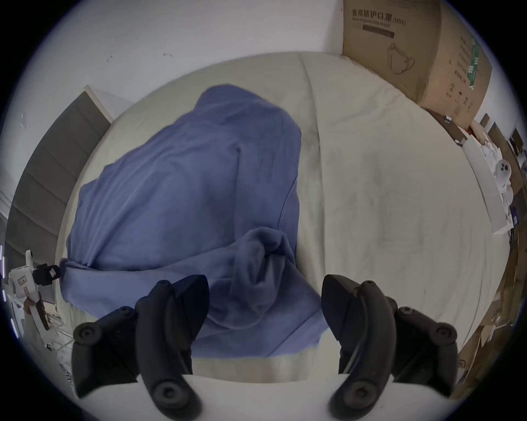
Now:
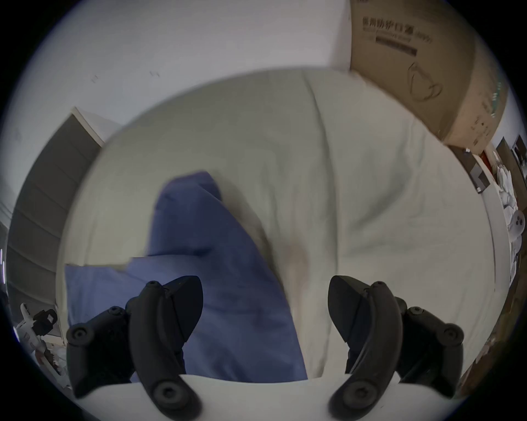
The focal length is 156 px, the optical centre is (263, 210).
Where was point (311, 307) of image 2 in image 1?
[304, 156]
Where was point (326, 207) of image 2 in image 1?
[309, 115]
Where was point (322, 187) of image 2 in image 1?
[306, 108]
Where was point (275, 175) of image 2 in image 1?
[276, 104]
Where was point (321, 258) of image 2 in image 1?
[307, 134]
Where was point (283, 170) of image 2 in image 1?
[281, 102]
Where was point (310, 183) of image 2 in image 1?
[299, 107]
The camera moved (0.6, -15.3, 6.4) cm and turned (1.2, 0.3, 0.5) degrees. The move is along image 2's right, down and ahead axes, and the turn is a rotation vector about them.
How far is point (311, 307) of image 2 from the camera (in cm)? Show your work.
In image 1: (304, 156)
Lens distortion: too large to triangulate
Estimated depth ≈ 12.1 cm
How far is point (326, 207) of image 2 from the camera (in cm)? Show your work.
In image 1: (309, 115)
Lens distortion: too large to triangulate
Estimated depth ≈ 16.4 cm
